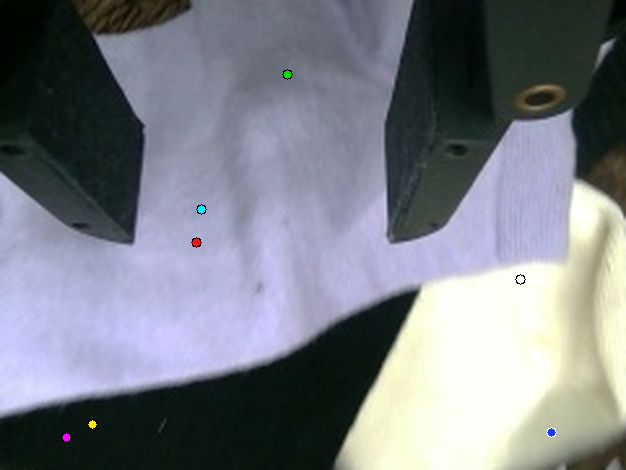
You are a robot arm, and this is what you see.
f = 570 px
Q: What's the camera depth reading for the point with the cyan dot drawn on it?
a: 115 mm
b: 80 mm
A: a
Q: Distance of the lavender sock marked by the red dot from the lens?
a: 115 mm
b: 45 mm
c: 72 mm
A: a
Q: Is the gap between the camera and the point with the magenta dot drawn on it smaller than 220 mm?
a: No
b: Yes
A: b
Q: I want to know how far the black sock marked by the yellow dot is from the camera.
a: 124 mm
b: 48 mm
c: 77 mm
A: a
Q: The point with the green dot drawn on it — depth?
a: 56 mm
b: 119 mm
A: b
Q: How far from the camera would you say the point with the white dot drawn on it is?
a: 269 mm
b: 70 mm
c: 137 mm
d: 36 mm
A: c
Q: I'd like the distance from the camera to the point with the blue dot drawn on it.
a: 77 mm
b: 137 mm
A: b
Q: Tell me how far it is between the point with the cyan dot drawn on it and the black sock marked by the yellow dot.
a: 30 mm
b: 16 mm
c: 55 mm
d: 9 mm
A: c
